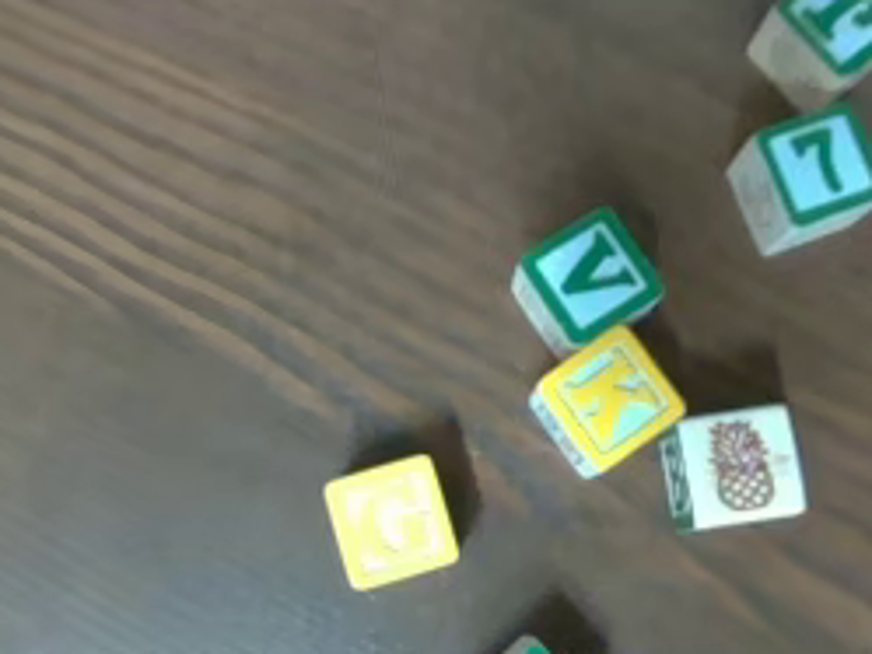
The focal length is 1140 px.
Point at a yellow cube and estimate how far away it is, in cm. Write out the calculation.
Position in the image: (604, 400)
Endpoints: (557, 439), (653, 367)
Size in the image = sqrt((653 - 557)^2 + (439 - 367)^2) = 120 px
Physical size: about 3.2 cm
Distance = focal length * physical size / size in the image = 1140 * 3.2 / 120 = 30.4 cm
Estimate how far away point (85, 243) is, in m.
0.351
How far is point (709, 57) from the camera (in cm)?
35.3
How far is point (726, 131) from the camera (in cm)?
34.9
